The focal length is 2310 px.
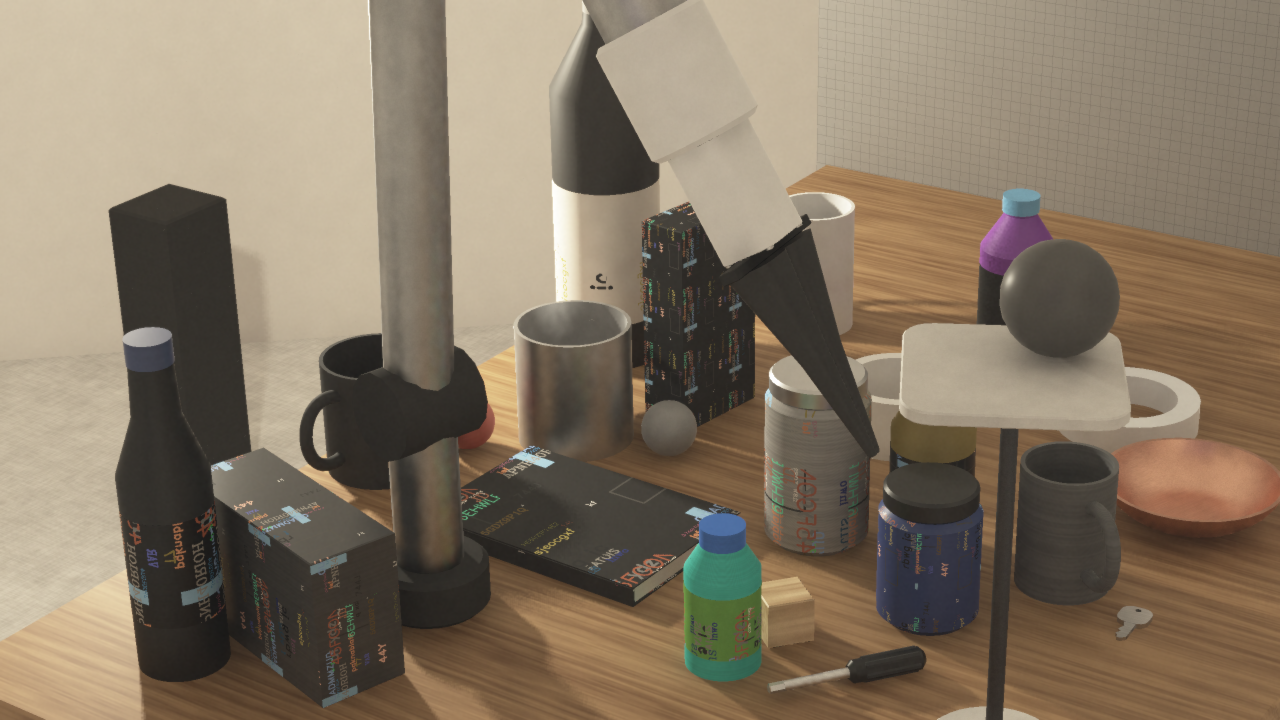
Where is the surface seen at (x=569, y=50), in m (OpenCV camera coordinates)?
(-0.056, -0.247, 1.842)

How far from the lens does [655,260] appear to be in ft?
5.791

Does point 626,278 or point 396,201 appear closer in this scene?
point 396,201

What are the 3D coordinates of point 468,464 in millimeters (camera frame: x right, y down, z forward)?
(-131, 80, 1767)

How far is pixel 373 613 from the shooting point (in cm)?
146.4

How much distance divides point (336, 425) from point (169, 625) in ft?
0.932

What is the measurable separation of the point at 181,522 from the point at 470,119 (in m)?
2.620

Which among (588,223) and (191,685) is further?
(588,223)

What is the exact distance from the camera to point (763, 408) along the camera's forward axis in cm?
184.7

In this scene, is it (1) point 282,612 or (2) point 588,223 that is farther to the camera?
(2) point 588,223

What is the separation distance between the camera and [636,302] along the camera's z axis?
1.899 m

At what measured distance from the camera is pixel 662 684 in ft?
4.858

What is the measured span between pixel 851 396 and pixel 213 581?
0.498 metres

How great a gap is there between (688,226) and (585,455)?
0.192 meters

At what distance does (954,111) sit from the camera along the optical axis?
2256mm

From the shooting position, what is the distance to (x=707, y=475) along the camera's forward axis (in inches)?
68.64

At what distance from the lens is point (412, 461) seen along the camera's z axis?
151.1cm
